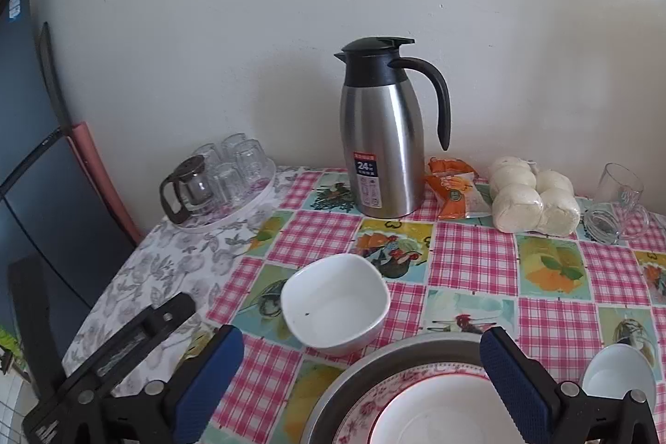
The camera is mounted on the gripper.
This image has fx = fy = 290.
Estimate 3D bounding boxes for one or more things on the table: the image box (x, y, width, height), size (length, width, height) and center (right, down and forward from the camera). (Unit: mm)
1. small white bowl: [281, 254, 109, 102]; [114, 112, 61]; [6, 100, 307] mm

